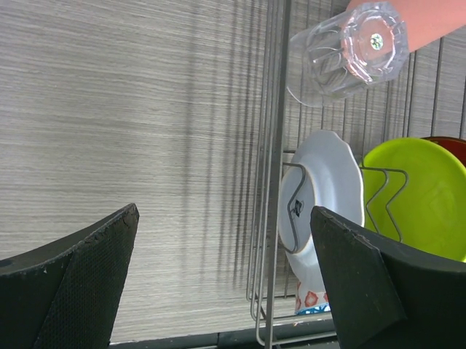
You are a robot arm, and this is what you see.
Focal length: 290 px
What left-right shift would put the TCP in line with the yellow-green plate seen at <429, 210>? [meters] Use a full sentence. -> The horizontal offset in the image from the tool tip to the yellow-green plate seen at <429, 210> is 0.193m to the right.
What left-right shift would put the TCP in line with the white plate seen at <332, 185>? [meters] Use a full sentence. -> The horizontal offset in the image from the tool tip to the white plate seen at <332, 185> is 0.082m to the right.
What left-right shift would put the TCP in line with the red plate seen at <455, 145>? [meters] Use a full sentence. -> The horizontal offset in the image from the tool tip to the red plate seen at <455, 145> is 0.222m to the right.
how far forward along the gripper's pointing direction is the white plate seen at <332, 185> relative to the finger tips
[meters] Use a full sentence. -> Along the gripper's pointing direction, the white plate seen at <332, 185> lies ahead of the fingertips by 0.056m.
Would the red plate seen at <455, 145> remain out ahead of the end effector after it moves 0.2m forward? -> no
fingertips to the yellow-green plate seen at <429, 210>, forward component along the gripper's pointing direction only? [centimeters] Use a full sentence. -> The gripper's remaining advance to be level with the yellow-green plate seen at <429, 210> is 6.6cm.
